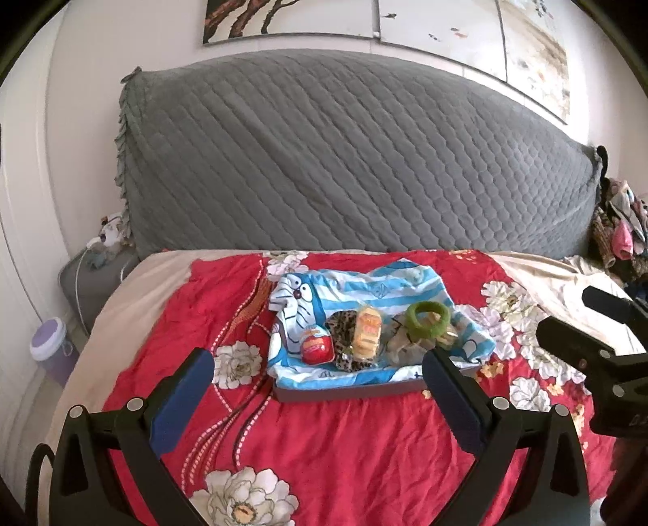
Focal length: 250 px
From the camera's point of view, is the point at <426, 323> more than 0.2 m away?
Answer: yes
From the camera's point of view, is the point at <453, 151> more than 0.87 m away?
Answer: no
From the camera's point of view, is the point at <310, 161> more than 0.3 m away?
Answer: yes
